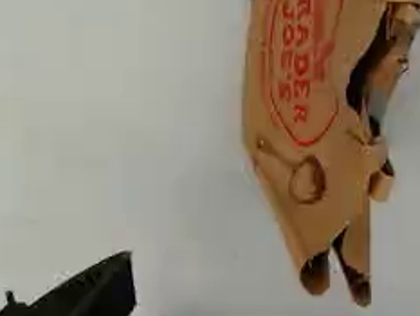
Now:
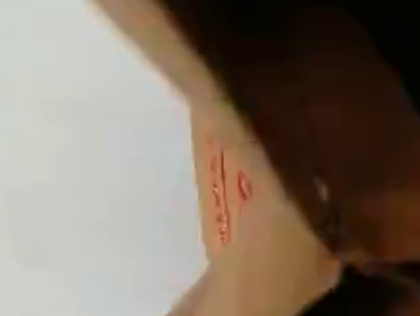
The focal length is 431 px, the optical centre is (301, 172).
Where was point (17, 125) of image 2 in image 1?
[82, 23]
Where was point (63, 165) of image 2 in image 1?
[115, 66]
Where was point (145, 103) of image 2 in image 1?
[199, 17]
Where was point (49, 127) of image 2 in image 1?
[110, 28]
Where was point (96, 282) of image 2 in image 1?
[119, 186]
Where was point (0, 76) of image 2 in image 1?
out of view
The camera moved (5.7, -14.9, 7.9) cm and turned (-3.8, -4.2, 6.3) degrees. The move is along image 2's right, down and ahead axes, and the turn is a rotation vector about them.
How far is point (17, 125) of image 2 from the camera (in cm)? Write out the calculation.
In image 1: (82, 23)
Lens distortion: small
With the camera's turn undone = (82, 23) rotated by (3.8, 4.2, -6.3) degrees = (100, 19)
Shift in y = 19 - 125 = -106 px
Pixels from centre = 19 - 172 = -153 px
Depth = (focal length * move down - pixels from centre * move ahead) / shift = (431 * (-14.9) - (-153) * 7.9) / (-106) = (-6421.9 - (-1208.7)) / (-106) = -5213.2 / (-106) = 49.2 cm
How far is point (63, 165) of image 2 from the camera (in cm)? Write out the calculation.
In image 1: (115, 66)
Lens distortion: small
With the camera's turn undone = (115, 66) rotated by (3.8, 4.2, -6.3) degrees = (137, 58)
Shift in y = 58 - 165 = -107 px
Pixels from centre = 58 - 172 = -114 px
Depth = (focal length * move down - pixels from centre * move ahead) / shift = (431 * (-14.9) - (-114) * 7.9) / (-107) = (-6421.9 - (-900.6)) / (-107) = -5521.3 / (-107) = 51.6 cm
